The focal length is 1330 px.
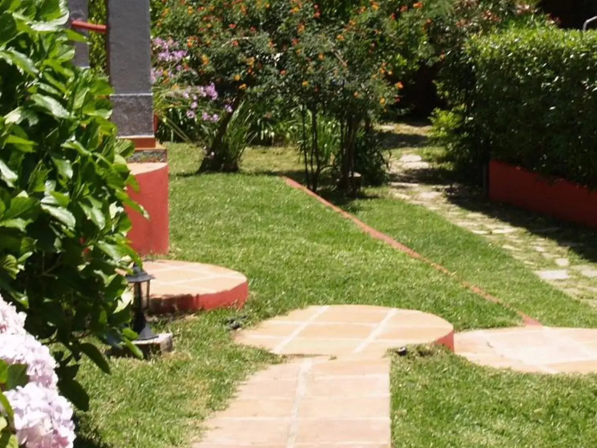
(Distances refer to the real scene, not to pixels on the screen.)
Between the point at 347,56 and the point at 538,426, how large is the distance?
9491 millimetres

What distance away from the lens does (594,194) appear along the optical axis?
534 inches

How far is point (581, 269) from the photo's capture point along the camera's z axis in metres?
11.7

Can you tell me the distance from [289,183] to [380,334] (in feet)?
22.9

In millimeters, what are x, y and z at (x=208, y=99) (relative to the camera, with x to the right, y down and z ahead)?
(-1125, -1554, 16599)

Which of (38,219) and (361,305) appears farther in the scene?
(361,305)

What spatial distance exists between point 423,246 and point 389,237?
384 millimetres

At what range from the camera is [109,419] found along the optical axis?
555 centimetres

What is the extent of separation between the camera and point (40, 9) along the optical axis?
431 cm

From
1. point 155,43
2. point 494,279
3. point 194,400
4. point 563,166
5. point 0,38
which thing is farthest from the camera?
point 155,43

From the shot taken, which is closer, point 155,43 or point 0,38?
point 0,38

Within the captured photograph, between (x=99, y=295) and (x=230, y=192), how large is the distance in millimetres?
8150

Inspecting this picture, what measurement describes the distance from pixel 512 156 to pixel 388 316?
858 cm

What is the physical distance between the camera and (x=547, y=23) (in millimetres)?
18777

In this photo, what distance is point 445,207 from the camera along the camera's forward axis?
15.2 meters

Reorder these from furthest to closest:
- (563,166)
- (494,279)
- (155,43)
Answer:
(155,43)
(563,166)
(494,279)

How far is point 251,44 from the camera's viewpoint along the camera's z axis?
15369 millimetres

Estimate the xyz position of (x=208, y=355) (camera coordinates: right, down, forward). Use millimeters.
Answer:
(-446, 654, 6673)

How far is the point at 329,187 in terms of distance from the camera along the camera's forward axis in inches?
601

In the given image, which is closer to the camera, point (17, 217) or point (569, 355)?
point (17, 217)

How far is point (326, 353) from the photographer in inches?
268

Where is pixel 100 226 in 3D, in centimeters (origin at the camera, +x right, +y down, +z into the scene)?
(-67, 1, 450)

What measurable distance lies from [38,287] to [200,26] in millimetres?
12529
